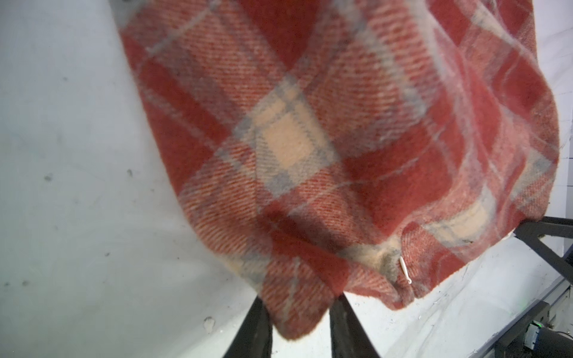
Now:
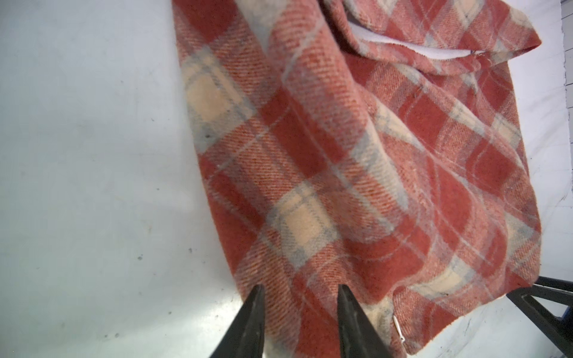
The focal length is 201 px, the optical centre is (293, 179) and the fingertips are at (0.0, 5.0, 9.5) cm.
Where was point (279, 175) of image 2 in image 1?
[251, 70]
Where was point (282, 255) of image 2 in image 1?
[255, 178]
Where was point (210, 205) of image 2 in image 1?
[144, 109]
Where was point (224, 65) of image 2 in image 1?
out of view
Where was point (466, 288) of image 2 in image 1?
[487, 230]
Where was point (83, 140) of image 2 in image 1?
out of view
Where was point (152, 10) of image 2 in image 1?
out of view
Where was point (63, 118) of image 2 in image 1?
out of view
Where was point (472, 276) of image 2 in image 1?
[493, 212]
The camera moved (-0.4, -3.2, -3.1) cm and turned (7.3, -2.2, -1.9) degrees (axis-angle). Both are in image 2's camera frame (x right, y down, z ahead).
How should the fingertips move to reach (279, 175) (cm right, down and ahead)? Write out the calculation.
In image 1: (251, 70)
Lens distortion: small
Without the rotation = (251, 70) rotated by (-7.3, 2.2, 1.9) degrees = (264, 101)
Disparity in y = 101 − 175 = -74 px
Pixels from centre = 101 − 179 = -78 px
Depth = (focal length × move down − pixels from centre × move ahead) / disparity = (201 × (-3.2) − (-78) × (-3.1)) / (-74) = (-643.2 − 241.8) / (-74) = -885 / (-74) = 12.0 cm
Right of the camera = (x − centre x) × depth / focal length = (279 − 293) × 12.0 / 201 = -0.8 cm
Down from the camera = (y − centre y) × depth / focal length = (175 − 179) × 12.0 / 201 = -0.2 cm
From the fingertips = (right, down, depth) − fingertips = (-0.8, -0.2, 12.0) − (0.0, 5.0, 9.5) = (-0.8, -5.2, 2.5) cm
Is that point where the fingertips would close? no
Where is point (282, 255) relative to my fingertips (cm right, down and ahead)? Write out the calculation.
In image 1: (255, 178)
Lens distortion: small, but non-square pixels can throw off triangulation
Depth ≈ 12.8 cm
Right of the camera ≈ -0.7 cm
Down from the camera ≈ 4.6 cm
From the fingertips = (right, down, depth) − fingertips = (-0.7, 4.6, 12.8) − (0.0, 5.0, 9.5) = (-0.7, -0.4, 3.3) cm
Is that point where the fingertips would close? no
